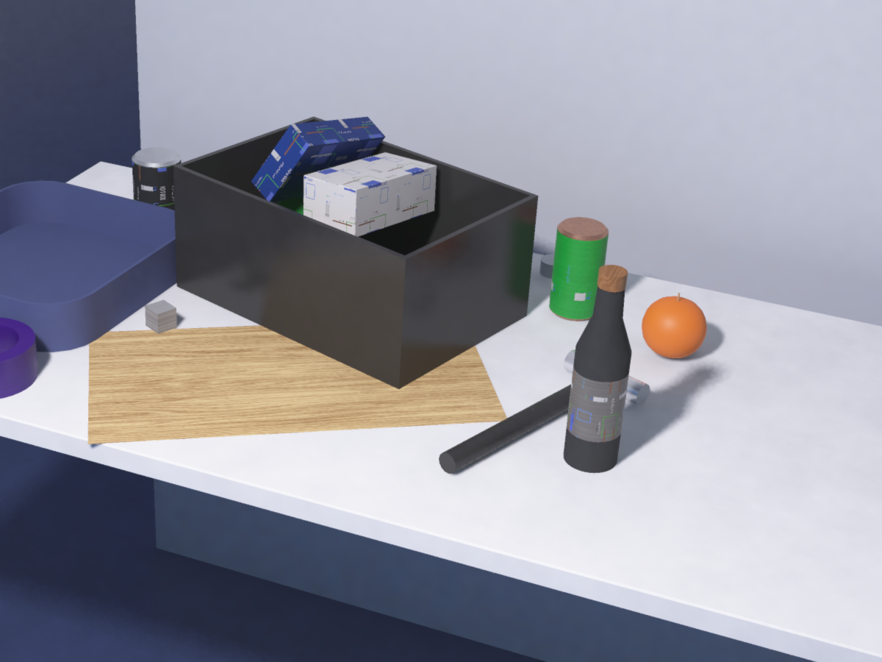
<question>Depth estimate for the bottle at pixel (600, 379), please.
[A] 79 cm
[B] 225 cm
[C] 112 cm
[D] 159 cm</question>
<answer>[D] 159 cm</answer>
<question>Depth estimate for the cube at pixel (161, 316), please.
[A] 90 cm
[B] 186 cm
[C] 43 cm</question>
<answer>[B] 186 cm</answer>
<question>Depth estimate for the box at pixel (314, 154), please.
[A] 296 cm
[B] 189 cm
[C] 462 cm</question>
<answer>[B] 189 cm</answer>
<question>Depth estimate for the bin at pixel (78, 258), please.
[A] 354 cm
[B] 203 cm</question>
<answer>[B] 203 cm</answer>
